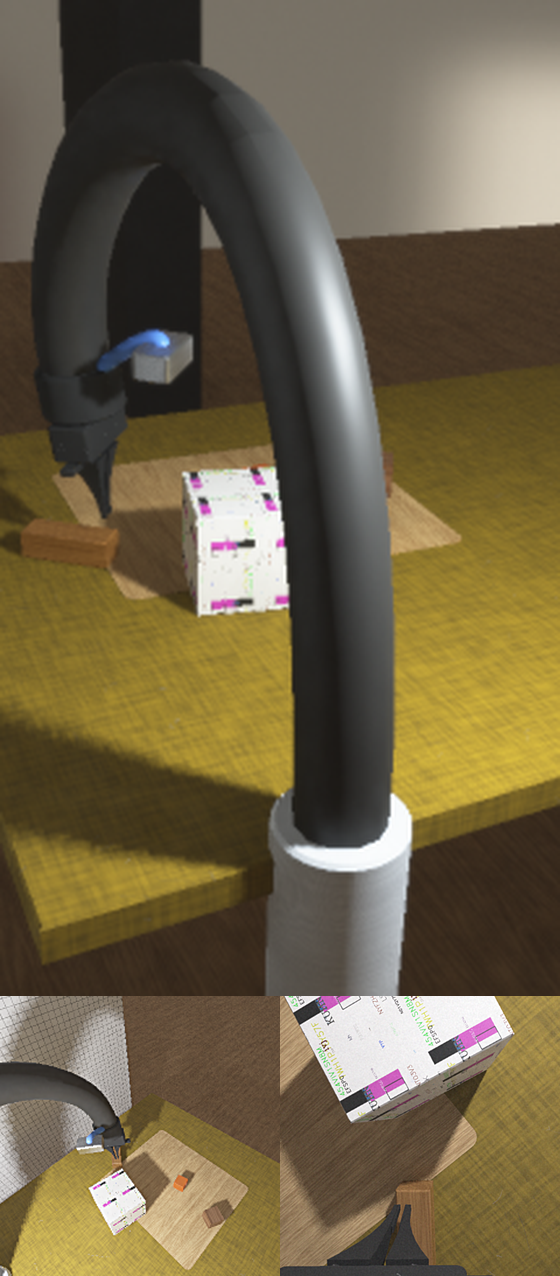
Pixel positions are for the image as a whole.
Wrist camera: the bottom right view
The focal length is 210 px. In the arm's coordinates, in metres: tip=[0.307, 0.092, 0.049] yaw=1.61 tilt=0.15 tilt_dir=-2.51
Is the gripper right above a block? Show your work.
Block: pixel (420, 1213)
Spot straight below the gripper: (408, 1197)
Offset right in the image ≈ 0.010 m
Offset up in the image ≈ -0.013 m
Image right, in the arm's axes = (cos(yaw), sin(yaw)) = (cos(1.61), sin(1.61)) = (-0.039, 0.999)
Image up, in the arm's axes = (-sin(yaw), cos(yaw)) = (-0.999, -0.039)
Move = offset right · image right + offset up · image up = 0.010 · (-0.039, 0.999) + (-0.013) · (-0.999, -0.039) = (0.013, 0.010) m
Goal = tip + move = (0.307, 0.092) + (0.013, 0.010) = (0.320, 0.102) m
Distance to move = √(0.013² + 0.010²) = 0.016 m
Lined up (within 0.02 m)? 0.016 < 0.02, so yes
